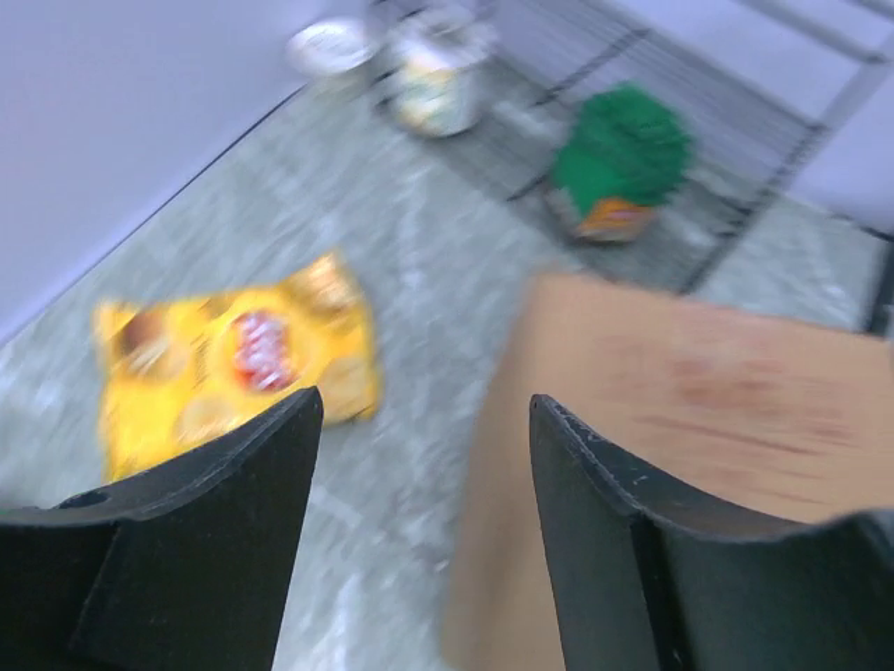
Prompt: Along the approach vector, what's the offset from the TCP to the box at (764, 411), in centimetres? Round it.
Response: 5 centimetres

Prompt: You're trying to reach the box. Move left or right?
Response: right

